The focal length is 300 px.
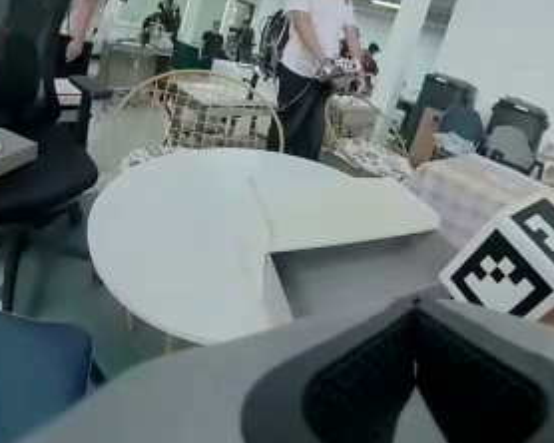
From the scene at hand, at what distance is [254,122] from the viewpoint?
243.7 cm

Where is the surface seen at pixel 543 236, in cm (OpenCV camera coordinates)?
(15.0, 1.7, 13.1)

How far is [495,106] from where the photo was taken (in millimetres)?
2188

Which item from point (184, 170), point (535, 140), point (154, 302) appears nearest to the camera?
point (154, 302)

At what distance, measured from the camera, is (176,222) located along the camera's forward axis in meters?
0.46

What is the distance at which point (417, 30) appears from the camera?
245.5 centimetres

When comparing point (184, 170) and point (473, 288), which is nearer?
point (473, 288)

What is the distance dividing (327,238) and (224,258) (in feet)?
0.48

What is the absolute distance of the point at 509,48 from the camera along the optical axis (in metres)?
2.29

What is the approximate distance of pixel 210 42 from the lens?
5639 millimetres

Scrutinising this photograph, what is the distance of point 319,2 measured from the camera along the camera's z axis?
1.39 meters

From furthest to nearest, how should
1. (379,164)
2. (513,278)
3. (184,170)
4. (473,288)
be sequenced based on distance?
(379,164), (184,170), (473,288), (513,278)

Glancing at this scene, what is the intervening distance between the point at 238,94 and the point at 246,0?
4887 millimetres

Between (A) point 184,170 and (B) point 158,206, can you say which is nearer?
(B) point 158,206

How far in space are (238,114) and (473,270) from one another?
1.94 meters

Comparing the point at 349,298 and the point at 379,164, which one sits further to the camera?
the point at 379,164

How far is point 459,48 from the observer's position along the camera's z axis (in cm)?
270.1

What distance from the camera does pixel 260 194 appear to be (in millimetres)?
382

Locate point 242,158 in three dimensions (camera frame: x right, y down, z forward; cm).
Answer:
(-7.8, -13.3, 68.3)

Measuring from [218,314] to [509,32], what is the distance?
383.9 cm

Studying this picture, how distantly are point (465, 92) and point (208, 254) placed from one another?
10.029ft

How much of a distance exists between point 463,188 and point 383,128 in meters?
2.62

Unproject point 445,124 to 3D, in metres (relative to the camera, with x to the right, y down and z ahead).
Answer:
(1.386, -0.812, 2.189)
